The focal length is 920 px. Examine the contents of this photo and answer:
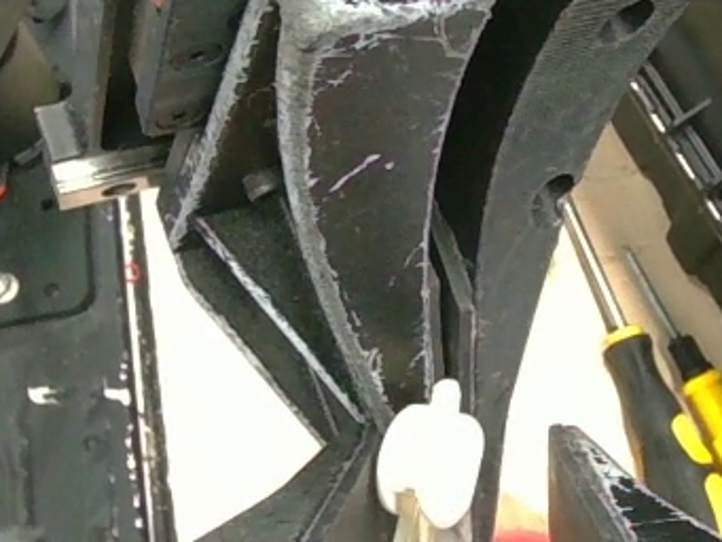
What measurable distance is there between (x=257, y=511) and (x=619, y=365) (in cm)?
29.6

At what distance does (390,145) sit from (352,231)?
0.047 ft

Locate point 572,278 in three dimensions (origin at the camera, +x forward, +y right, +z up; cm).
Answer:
(40.2, 9.4, -0.3)

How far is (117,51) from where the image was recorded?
13.3cm

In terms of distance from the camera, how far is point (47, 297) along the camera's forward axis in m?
0.410

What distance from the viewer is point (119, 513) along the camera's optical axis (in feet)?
1.247

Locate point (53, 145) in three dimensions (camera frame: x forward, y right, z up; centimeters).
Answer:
(16.3, -5.2, 2.2)

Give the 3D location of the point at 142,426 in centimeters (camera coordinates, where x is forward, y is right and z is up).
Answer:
(39.2, -8.7, -6.3)

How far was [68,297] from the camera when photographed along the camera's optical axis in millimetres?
409

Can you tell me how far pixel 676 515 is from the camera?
0.097 meters

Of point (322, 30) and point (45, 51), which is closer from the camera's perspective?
point (322, 30)

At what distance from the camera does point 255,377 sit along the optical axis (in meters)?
0.398

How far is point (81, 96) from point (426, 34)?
78mm

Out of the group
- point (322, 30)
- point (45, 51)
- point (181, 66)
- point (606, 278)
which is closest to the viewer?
point (322, 30)

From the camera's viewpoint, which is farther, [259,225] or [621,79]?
[259,225]

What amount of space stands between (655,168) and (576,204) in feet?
0.130

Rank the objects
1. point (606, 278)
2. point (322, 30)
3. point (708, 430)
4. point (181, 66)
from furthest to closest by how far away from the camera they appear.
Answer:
point (606, 278), point (708, 430), point (181, 66), point (322, 30)

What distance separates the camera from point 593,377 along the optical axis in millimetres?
386

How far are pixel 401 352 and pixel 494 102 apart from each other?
0.040 metres

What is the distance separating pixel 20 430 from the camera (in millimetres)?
393

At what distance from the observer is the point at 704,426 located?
0.362 meters

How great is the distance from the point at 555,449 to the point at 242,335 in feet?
0.227

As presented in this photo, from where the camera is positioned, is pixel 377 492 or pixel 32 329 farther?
pixel 32 329
